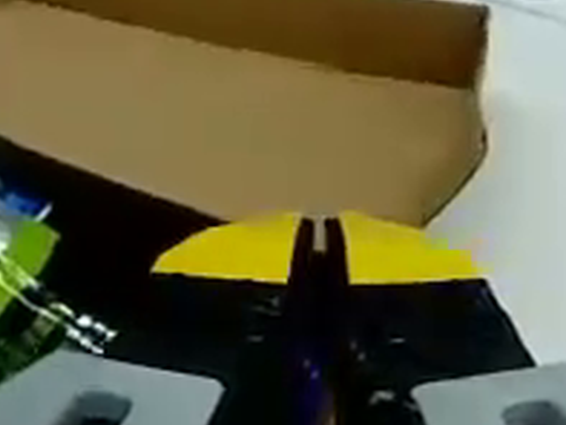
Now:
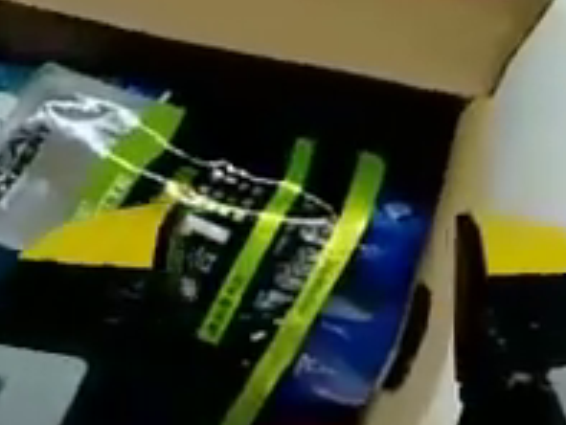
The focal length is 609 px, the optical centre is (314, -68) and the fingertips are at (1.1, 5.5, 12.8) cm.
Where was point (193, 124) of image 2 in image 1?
[65, 253]
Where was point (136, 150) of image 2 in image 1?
[7, 275]
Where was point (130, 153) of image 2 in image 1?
[2, 277]
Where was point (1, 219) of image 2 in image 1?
out of view
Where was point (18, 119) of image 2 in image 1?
out of view
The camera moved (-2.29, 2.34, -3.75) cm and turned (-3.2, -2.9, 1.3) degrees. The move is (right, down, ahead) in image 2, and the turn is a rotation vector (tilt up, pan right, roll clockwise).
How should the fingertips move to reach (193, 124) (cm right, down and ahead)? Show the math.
In image 1: (65, 253)
Lens distortion: too large to triangulate
Estimated depth ≈ 20.4 cm
Right of the camera ≈ -4.2 cm
Down from the camera ≈ 6.8 cm
Offset = (right, down, depth) − fingertips = (-4.2, 6.8, 20.4) − (1.1, 5.5, 12.8) = (-5.3, 1.3, 7.6) cm
Between the fingers? no
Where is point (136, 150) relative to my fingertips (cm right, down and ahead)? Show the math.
In image 1: (7, 275)
Lens distortion: too large to triangulate
Estimated depth ≈ 19.8 cm
Right of the camera ≈ -6.3 cm
Down from the camera ≈ 7.7 cm
Offset = (right, down, depth) − fingertips = (-6.3, 7.7, 19.8) − (1.1, 5.5, 12.8) = (-7.4, 2.2, 7.0) cm
Between the fingers? no
